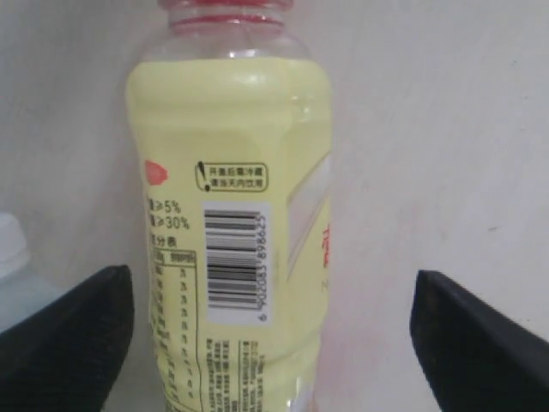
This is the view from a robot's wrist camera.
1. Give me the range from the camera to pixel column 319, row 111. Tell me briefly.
About 11.7 centimeters from the camera.
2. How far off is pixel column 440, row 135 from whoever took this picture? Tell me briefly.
16.9 centimeters, roughly.
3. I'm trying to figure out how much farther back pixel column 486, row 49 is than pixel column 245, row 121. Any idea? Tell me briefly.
Estimated 5.9 centimeters.
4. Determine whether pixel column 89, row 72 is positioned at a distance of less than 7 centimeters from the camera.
Nope.
